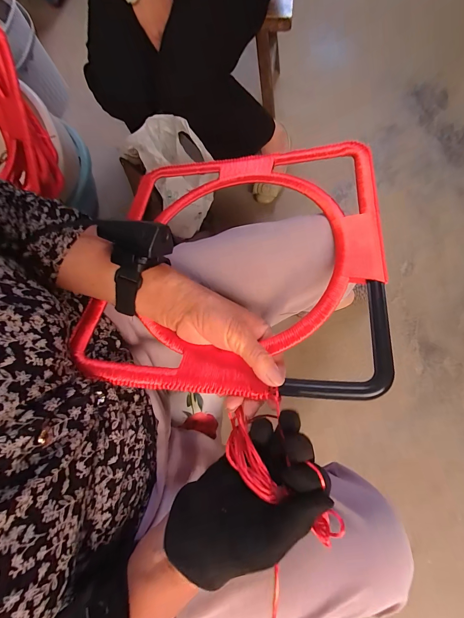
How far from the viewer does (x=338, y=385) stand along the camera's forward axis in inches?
9.92

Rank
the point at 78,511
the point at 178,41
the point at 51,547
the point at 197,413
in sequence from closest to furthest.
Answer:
the point at 51,547 → the point at 78,511 → the point at 197,413 → the point at 178,41

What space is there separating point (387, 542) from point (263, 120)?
2.993ft

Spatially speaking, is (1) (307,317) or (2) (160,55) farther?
(2) (160,55)

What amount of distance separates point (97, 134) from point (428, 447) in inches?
54.20

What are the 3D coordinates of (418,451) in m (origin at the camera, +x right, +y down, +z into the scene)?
(0.510, 0.386, 0.747)

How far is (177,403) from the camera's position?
1.477 feet

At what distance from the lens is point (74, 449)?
0.227 metres

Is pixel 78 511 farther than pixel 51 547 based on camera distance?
Yes

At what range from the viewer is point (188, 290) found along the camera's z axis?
0.290m

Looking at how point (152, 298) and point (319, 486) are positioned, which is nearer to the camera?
point (319, 486)

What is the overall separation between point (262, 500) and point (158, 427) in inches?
6.08

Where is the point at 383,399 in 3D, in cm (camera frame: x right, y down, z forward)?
(42.8, 25.3, 77.4)

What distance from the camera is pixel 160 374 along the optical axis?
0.981 feet

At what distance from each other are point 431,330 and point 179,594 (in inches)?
33.64

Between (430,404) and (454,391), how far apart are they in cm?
8.5

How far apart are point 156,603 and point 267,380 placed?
0.195 m

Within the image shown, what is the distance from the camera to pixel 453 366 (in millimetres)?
768

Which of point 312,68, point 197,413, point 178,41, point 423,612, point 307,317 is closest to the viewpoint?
point 307,317

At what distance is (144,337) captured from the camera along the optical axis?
1.171ft

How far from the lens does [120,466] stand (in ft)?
0.906

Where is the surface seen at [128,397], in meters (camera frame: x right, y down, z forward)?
(-0.107, 0.092, 0.313)

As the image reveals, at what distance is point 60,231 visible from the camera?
30.3 centimetres
